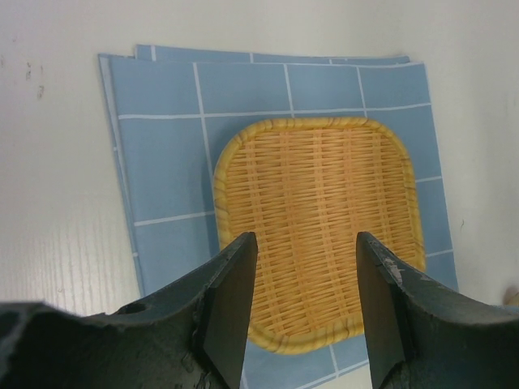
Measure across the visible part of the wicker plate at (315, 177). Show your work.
Actual size ~ 19.8 cm
Edges: (304, 119), (335, 341)
Apparent size = sqrt((335 - 304)**2 + (341 - 119)**2) = 224 px
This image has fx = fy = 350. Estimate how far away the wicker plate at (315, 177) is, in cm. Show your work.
Depth = focal length * actual size / apparent size = 350 * 19.8 / 224 = 30.9 cm
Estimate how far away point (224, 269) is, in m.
0.100
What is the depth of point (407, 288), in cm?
8.5
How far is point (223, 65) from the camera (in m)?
0.307
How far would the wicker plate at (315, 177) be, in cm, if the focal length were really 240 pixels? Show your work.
Depth = focal length * actual size / apparent size = 240 * 19.8 / 224 = 21.2 cm
